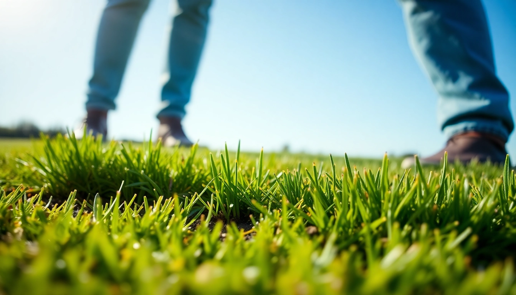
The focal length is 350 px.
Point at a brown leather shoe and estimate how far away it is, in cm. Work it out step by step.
Pixel: (466, 149)
Endpoints: (401, 162), (505, 143)
Apparent size = sqrt((505 - 401)**2 + (162 - 143)**2) = 106 px
Real size ~ 25.1 cm
Distance = focal length * real size / apparent size = 350 * 25.1 / 106 = 82.9 cm
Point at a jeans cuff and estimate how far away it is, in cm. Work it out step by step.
Pixel: (478, 128)
Endpoints: (442, 128), (506, 129)
Apparent size = sqrt((506 - 442)**2 + (129 - 128)**2) = 64 px
Real size ~ 15.0 cm
Distance = focal length * real size / apparent size = 350 * 15.0 / 64 = 82.0 cm
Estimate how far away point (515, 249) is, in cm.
32.0
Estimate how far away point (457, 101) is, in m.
0.854
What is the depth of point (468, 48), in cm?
82.5
